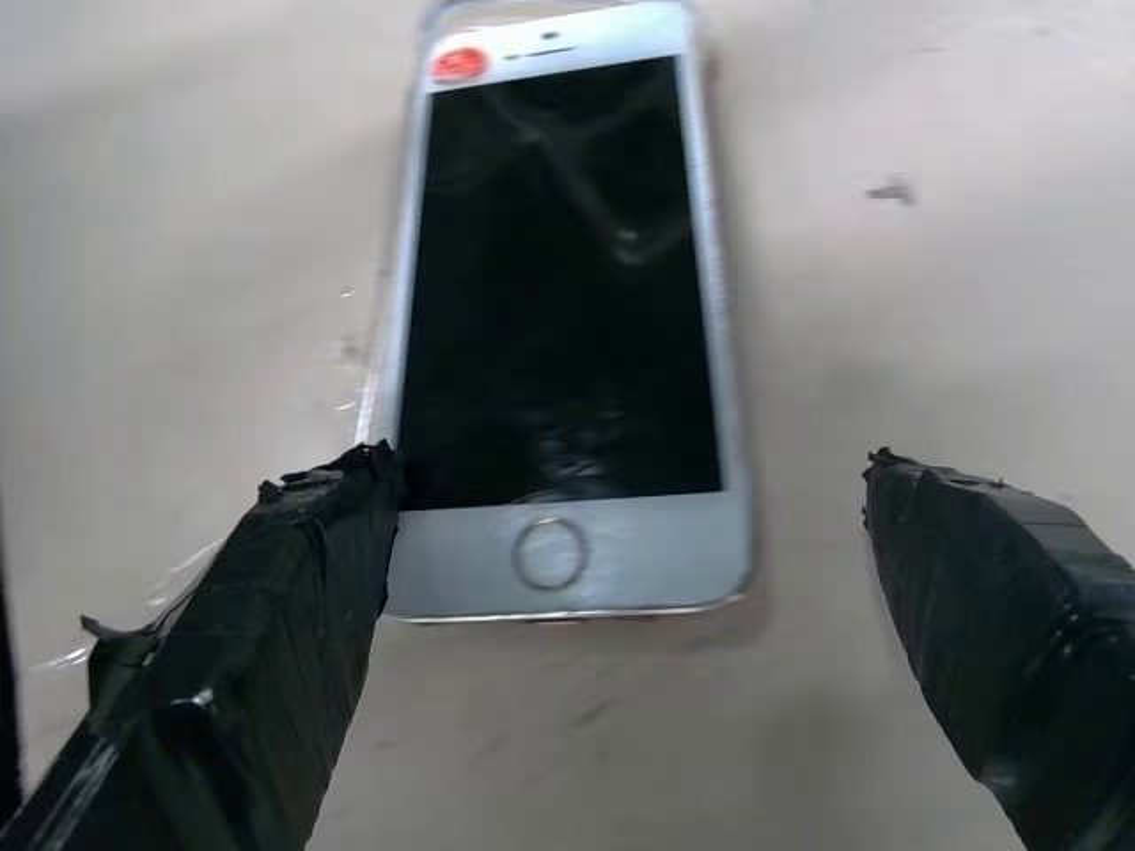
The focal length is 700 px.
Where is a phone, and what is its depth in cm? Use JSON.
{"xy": [559, 311], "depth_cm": 12.1}
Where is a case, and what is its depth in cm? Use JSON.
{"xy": [375, 362], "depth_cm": 12.7}
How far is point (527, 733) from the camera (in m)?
0.100
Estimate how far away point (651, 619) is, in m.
0.107
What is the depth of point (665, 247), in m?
0.122
